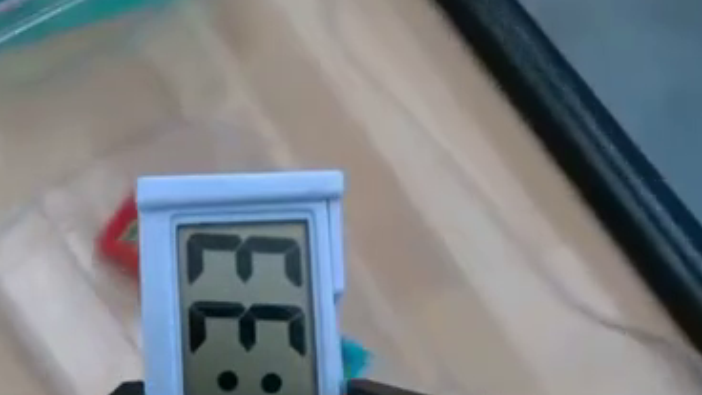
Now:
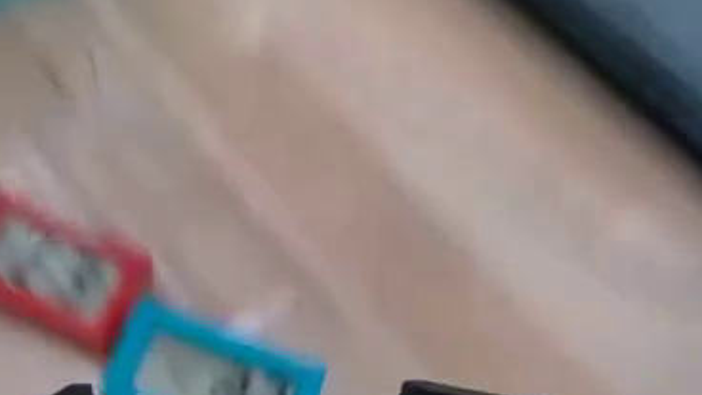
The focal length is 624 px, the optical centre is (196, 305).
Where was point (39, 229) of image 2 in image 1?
hidden
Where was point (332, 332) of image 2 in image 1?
[358, 309]
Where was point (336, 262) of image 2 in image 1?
[364, 258]
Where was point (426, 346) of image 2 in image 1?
[419, 325]
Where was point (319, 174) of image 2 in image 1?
[357, 190]
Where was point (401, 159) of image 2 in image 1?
[414, 186]
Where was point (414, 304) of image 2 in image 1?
[414, 295]
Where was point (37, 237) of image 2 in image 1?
hidden
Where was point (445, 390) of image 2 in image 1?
on the gripper
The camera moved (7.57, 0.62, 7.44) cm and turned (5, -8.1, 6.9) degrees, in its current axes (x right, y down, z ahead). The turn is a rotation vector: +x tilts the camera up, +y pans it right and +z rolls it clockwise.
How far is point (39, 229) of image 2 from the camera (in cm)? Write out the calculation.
In image 1: hidden, so can't triangulate
Estimated depth ≈ 21.0 cm
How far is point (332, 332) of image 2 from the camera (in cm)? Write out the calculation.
In image 1: (358, 309)
Lens distortion: small
Without the rotation = (358, 309) rotated by (-5, 8.1, -6.9) degrees = (460, 339)
Parallax in x = 460 − 332 = 128 px
Pixels from centre = 460 − 196 = 264 px
Depth = (focal length × move right − pixels from centre × move ahead) ÷ parallax = (624 × 7.57 − 264 × 7.44) ÷ 128 = (4723.68 − 1964.16) ÷ 128 = 2759.52 ÷ 128 = 21.6 cm
